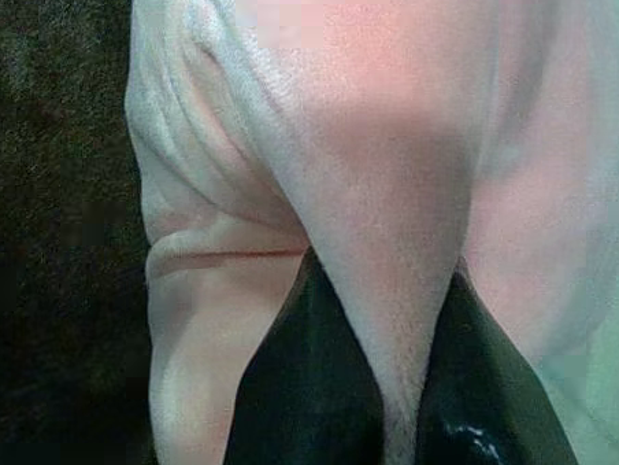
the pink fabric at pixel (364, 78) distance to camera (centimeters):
7.0
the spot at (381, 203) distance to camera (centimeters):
6.6
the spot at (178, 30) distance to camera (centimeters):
9.7
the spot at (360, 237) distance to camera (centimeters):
6.5
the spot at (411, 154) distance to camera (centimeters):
6.8
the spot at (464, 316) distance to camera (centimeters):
6.4
